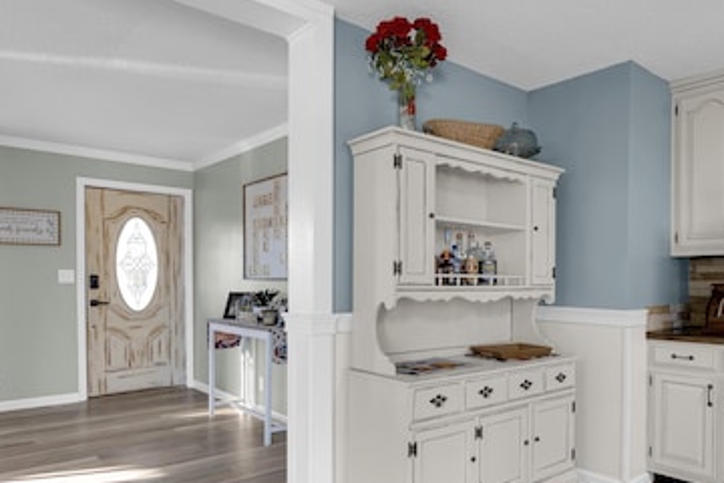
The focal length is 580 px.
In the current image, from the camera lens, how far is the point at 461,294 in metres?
2.87

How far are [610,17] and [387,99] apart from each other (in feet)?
3.78

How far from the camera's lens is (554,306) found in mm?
3482

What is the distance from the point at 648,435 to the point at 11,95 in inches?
190

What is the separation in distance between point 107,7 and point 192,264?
3.92 meters

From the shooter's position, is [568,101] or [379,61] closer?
[379,61]

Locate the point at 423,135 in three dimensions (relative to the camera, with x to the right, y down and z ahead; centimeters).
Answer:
(30, -48, 272)

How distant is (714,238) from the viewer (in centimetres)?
321

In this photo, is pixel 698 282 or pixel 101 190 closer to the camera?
pixel 698 282

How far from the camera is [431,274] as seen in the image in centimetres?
276

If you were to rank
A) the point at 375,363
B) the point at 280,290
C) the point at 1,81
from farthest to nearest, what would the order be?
the point at 280,290 > the point at 1,81 > the point at 375,363

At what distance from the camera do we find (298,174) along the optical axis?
2846 millimetres

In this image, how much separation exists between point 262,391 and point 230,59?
292 centimetres

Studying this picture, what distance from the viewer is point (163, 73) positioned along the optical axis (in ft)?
13.0

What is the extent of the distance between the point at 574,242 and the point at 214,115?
118 inches

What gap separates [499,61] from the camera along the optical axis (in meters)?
3.33

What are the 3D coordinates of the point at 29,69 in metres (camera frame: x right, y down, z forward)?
(-2.01, -1.03, 3.96)

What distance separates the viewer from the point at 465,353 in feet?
10.6

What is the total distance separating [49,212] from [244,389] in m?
2.49

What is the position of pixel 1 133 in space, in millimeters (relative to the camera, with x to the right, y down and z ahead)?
(-3168, -921, 5725)

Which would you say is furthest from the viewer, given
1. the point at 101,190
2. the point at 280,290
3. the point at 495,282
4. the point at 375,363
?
the point at 101,190

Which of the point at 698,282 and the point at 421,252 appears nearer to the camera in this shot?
the point at 421,252

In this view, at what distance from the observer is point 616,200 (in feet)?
10.6
